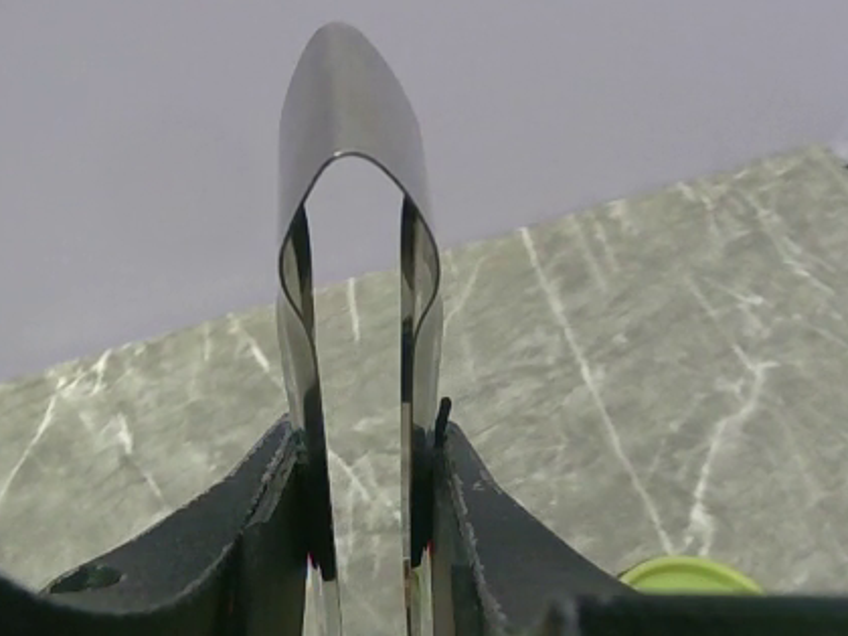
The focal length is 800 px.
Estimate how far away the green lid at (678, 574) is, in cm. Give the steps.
Physical size ≈ 6.5 cm
Edges: (622, 574), (741, 574)
Size in pixels = 741 − 622 = 119 px
Depth = focal length × physical size / size in pixels = 800 × 6.5 / 119 = 43.7 cm
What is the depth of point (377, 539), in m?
0.446
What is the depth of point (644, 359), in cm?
54.8
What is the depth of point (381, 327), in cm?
55.7
